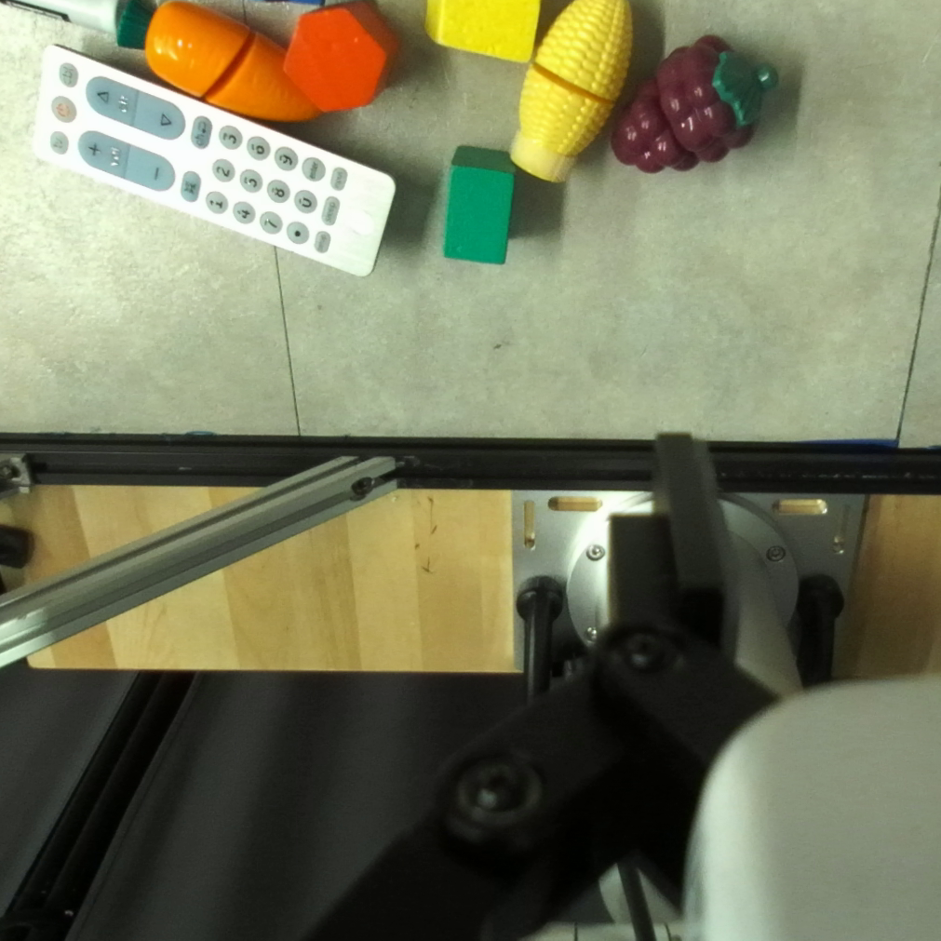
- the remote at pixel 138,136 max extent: 14.9 cm
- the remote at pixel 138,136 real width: 4.7 cm
